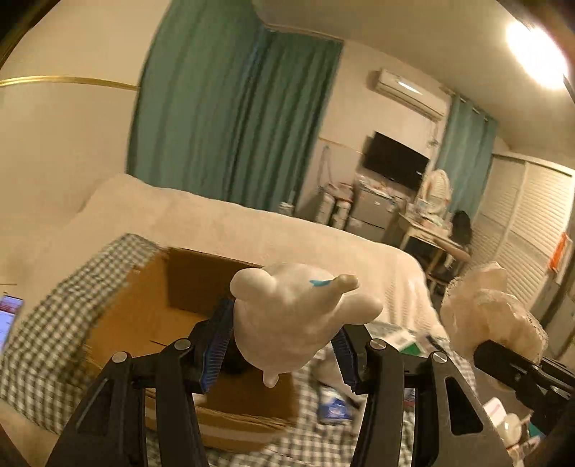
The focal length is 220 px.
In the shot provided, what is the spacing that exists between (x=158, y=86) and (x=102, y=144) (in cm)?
42.4

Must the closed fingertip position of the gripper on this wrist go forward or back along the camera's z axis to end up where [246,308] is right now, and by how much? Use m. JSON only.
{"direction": "back", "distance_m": 0.037}

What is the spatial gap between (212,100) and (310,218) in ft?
4.702

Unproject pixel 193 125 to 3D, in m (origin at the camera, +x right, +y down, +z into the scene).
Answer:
(-0.574, -0.806, 1.240)

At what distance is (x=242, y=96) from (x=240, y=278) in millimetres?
2268

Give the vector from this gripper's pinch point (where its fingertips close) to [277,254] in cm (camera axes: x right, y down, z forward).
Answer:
(-0.5, -1.1, 43.7)

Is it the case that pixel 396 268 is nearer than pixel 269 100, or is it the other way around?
pixel 396 268

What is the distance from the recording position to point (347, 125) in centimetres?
186.1

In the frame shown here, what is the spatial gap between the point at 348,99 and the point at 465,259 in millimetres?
1805

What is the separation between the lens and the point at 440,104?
1.467 m

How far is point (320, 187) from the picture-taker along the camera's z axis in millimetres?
2128

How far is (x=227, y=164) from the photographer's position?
2.063 metres

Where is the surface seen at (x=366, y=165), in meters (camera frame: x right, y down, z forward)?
(0.857, -0.789, 1.961)

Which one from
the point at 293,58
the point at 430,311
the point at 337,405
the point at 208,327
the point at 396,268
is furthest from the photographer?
the point at 293,58

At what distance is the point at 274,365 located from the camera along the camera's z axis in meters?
0.098

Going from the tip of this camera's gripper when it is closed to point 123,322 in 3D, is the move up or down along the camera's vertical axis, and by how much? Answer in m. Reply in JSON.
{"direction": "down", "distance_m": 0.061}

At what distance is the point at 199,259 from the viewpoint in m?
0.333

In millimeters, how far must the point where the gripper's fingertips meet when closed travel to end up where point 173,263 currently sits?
266

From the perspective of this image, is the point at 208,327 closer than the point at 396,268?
Yes

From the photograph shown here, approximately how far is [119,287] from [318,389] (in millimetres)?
408

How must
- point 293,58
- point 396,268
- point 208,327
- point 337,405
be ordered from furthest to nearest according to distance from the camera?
point 293,58 > point 396,268 > point 337,405 > point 208,327

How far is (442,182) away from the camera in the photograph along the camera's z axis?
1805 mm

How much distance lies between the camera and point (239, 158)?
206.6 centimetres

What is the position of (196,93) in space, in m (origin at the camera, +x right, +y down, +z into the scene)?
(-0.527, -0.966, 1.086)

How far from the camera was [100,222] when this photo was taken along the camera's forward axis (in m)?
0.473

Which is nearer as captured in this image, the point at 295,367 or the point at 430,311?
the point at 295,367
